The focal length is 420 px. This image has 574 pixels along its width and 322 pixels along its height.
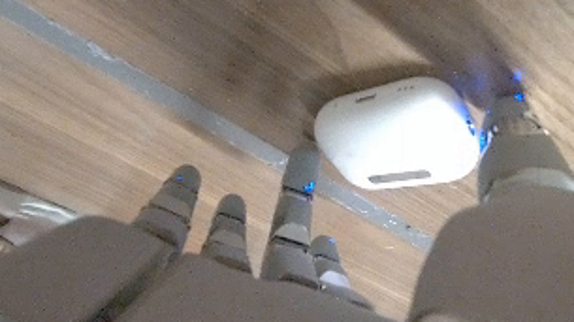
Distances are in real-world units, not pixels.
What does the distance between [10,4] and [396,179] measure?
6.77 inches

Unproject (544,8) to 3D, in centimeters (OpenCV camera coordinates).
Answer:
(7.2, -3.9, 11.0)

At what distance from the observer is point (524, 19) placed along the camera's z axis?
0.114 meters

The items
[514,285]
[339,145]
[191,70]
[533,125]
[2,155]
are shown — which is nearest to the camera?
[514,285]

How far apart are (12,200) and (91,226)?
38.3 centimetres

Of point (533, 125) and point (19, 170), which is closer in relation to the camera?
point (533, 125)

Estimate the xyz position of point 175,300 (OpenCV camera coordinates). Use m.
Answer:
(-0.017, 0.020, 0.068)

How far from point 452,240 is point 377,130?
9.0 centimetres

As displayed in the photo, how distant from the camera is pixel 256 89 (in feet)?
0.599

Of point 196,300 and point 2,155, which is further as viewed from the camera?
point 2,155

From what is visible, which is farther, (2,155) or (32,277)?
(2,155)

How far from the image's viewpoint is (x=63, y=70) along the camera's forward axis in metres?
0.222

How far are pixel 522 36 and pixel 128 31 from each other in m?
0.146

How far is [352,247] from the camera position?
0.290m

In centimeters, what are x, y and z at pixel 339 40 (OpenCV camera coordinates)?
(1.9, -3.8, 14.5)

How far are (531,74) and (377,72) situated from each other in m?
0.051

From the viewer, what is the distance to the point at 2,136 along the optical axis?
320 mm

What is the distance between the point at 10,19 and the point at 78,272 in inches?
6.79

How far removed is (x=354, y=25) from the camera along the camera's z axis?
137mm

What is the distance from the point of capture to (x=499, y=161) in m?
0.098

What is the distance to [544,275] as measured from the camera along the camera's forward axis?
0.049 metres

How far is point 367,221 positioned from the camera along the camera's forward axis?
24.8cm

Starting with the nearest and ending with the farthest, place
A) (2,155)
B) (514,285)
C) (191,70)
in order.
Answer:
(514,285), (191,70), (2,155)
